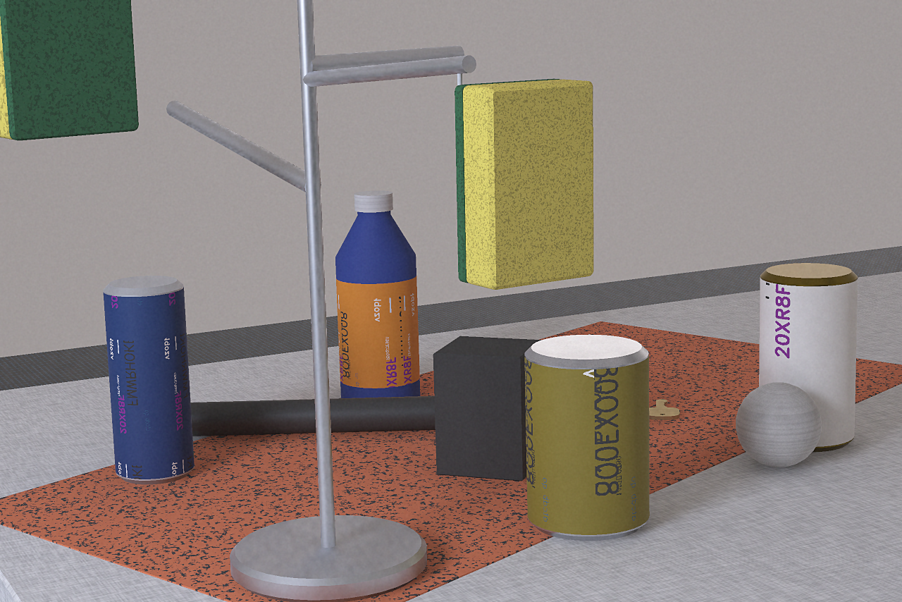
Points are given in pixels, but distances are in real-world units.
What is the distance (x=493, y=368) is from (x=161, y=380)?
0.720ft

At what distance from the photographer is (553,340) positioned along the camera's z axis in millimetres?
1015

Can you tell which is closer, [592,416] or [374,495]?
[592,416]

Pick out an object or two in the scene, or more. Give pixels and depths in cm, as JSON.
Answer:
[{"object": "bottle", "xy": [377, 304], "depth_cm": 128.3}, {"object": "can", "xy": [812, 340], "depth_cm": 112.9}]

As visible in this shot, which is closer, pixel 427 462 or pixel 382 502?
pixel 382 502

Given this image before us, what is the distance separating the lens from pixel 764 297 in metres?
1.15

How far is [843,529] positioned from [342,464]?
34.6cm

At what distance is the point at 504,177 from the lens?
0.77m

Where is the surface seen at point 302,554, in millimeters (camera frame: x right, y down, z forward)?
(-83, 142, 934)

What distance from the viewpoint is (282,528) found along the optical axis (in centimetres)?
97.9

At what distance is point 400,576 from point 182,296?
0.962ft

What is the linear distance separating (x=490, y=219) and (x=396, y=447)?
17.55 inches

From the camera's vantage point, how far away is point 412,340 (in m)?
1.30

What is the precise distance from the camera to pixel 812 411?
1.10 meters

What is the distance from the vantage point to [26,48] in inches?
30.70

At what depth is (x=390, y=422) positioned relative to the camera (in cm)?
121.5

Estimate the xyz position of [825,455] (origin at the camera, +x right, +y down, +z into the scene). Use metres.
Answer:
(0.257, 0.106, 1.145)

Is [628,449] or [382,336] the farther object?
[382,336]
